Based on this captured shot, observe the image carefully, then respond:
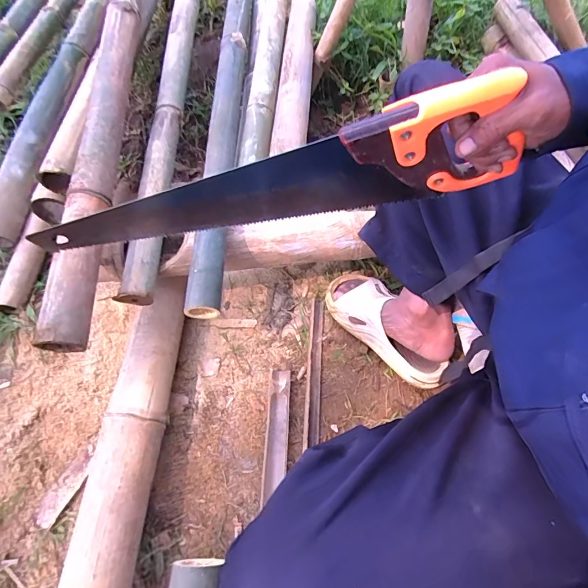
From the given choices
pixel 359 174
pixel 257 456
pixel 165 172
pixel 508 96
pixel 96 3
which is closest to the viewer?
pixel 508 96

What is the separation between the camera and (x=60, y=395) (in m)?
0.693

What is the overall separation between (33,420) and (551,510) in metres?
0.755

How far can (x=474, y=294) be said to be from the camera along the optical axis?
446mm

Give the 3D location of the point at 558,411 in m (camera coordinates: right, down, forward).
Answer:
(0.158, 0.070, 0.208)

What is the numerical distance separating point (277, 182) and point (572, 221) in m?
0.245

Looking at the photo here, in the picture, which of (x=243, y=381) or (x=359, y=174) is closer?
(x=359, y=174)

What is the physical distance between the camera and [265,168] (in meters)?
0.333

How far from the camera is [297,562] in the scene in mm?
221

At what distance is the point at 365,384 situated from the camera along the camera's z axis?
665 millimetres

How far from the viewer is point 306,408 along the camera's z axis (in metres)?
0.634

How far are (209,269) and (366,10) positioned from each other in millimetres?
750

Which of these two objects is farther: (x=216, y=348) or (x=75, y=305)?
(x=216, y=348)

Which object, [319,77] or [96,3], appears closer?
[319,77]

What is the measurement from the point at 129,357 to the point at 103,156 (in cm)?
33.1

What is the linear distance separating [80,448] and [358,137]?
0.668 metres

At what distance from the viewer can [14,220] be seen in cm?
77.7

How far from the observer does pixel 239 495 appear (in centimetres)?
60.1

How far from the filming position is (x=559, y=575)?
0.763ft

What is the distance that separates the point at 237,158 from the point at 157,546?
62.9 cm

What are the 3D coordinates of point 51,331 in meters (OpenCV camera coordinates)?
(-0.300, 0.045, 0.481)

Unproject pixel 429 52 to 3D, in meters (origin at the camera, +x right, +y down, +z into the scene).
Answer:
(0.341, -0.603, 0.849)

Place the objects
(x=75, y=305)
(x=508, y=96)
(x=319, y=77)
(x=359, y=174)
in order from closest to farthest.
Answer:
(x=508, y=96), (x=359, y=174), (x=75, y=305), (x=319, y=77)
